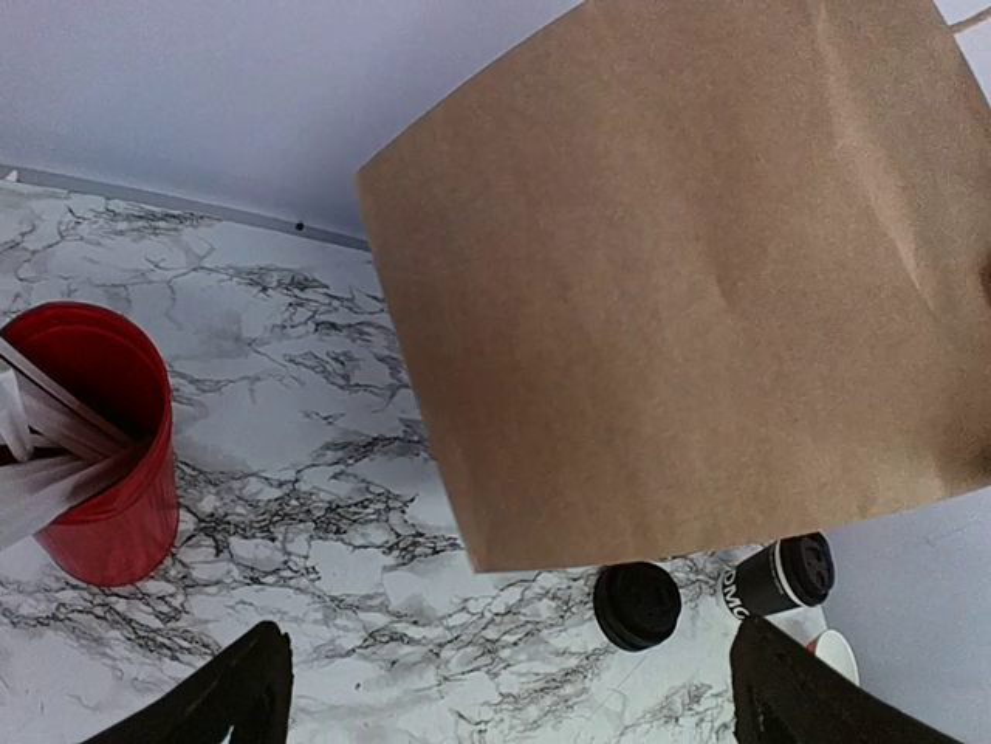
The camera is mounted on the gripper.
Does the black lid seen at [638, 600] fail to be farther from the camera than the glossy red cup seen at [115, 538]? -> no
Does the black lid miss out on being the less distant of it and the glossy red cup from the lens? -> yes
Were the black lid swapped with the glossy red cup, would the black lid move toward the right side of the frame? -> no
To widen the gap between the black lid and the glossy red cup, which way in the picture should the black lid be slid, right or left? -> right
